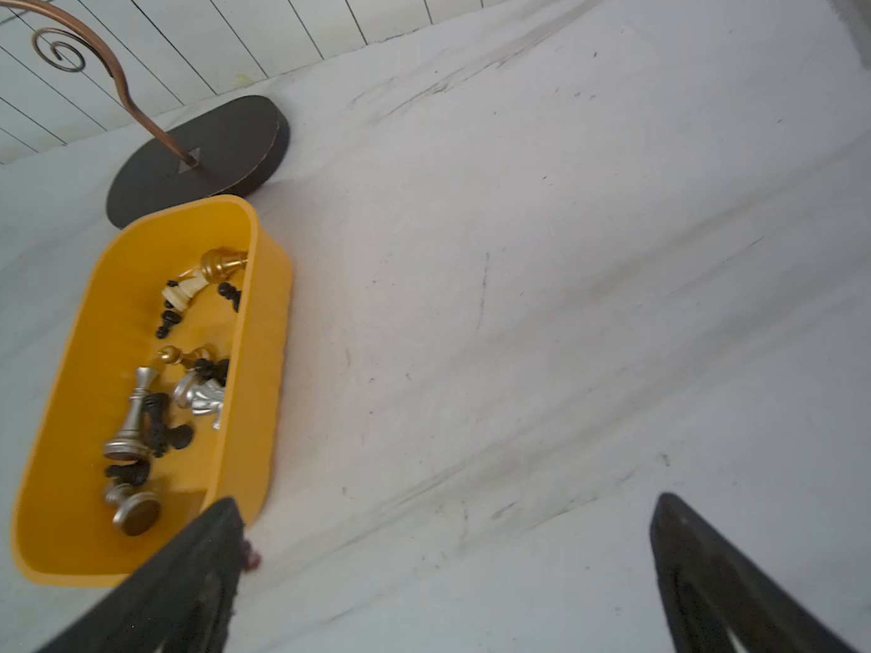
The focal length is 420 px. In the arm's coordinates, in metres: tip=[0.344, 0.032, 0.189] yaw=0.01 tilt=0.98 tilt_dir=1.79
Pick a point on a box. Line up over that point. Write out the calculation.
Box: pixel (261, 361)
Spot straight below the gripper: (533, 520)
Gap right in the image ≈ -0.175 m
Gap up in the image ≈ 0.090 m
Image right, in the arm's axes = (cos(yaw), sin(yaw)) = (cos(0.01), sin(0.01)) = (1.000, 0.010)
Image up, in the arm's axes = (-sin(yaw), cos(yaw)) = (-0.010, 1.000)
Move = gap right × image right + gap up × image up = -0.175 × (1.000, 0.010) + 0.090 × (-0.010, 1.000) = (-0.176, 0.088) m
New position = tip + move = (0.344, 0.032) + (-0.176, 0.088) = (0.168, 0.120) m
Distance to move = √((-0.176)² + 0.088²) = 0.197 m
Already lined up (within 0.02 m)? 0.197 ≥ 0.02, so no
